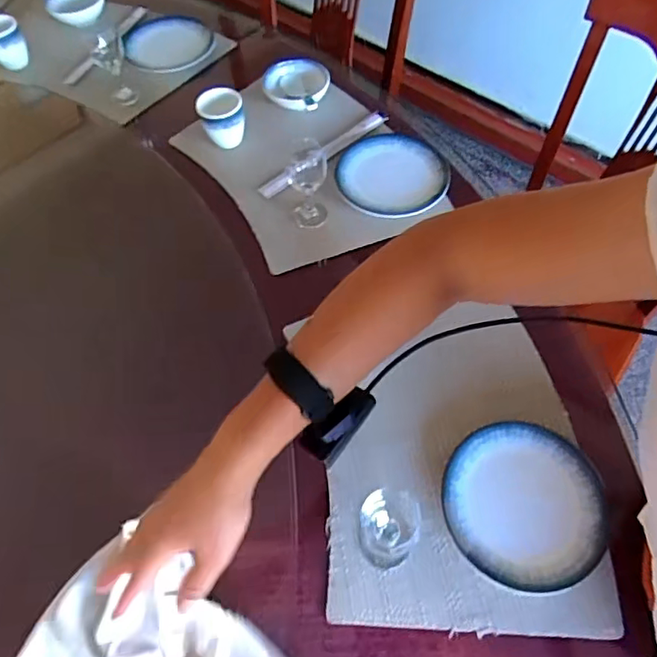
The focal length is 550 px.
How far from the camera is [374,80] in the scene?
1969 millimetres

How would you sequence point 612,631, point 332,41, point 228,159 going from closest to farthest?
point 612,631 < point 228,159 < point 332,41

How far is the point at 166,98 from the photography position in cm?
100.9

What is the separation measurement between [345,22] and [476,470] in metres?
1.021

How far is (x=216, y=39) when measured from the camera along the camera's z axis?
1061 mm

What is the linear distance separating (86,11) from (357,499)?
3.457ft

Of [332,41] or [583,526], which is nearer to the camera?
[583,526]

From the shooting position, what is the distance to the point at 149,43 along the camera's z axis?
1086 mm

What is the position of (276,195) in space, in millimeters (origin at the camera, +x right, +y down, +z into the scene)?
(-82, -210, 865)

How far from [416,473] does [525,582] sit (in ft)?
0.504

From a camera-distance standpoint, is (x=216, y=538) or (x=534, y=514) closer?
(x=216, y=538)

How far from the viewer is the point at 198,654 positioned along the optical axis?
53.0 cm

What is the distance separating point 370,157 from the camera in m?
0.875

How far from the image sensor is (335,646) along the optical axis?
569mm

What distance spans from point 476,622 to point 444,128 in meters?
1.702

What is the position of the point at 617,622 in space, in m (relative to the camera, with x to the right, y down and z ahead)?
(0.291, 0.295, 0.555)

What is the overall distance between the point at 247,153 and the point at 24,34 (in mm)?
535

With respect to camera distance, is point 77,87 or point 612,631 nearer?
point 612,631

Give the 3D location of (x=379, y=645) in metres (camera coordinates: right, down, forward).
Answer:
(0.052, 0.318, 0.568)

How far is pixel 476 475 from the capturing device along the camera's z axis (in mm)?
624

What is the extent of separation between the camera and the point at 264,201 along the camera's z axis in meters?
0.859

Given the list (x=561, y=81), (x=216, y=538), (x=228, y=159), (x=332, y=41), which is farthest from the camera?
(x=561, y=81)

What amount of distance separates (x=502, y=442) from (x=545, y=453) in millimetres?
50
